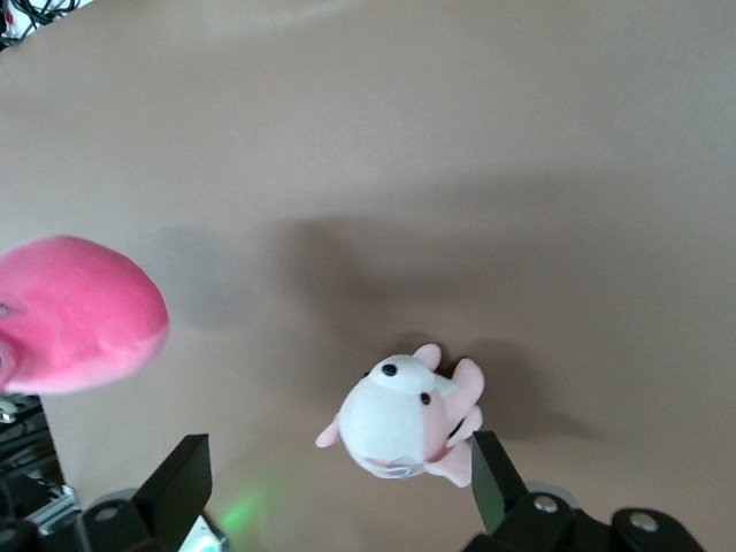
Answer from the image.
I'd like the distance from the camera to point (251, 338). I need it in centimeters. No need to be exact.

About 70 centimeters.

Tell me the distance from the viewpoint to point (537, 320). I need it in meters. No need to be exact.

It's roughly 0.45 meters from the lens.

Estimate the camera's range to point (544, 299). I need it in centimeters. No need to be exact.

Somewhere near 45 centimeters.

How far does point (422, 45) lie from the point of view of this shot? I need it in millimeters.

I'd say 446 millimeters.

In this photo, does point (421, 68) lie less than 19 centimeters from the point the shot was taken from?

no

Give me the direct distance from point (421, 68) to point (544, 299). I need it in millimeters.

It's about 266 millimeters.

